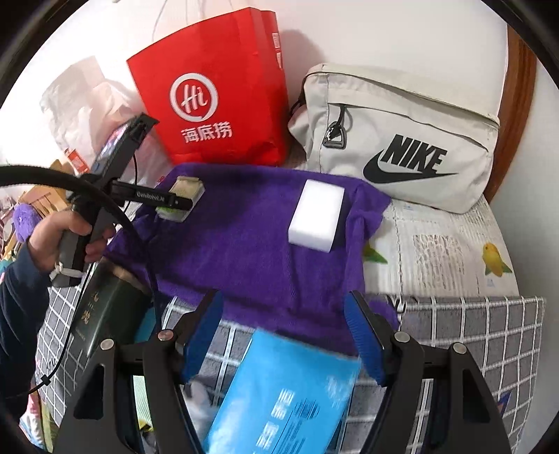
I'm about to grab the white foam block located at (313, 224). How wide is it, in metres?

0.049 m

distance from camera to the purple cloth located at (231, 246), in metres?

0.266 m

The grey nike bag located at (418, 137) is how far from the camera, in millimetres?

215 mm

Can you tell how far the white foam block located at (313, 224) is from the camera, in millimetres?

233 mm

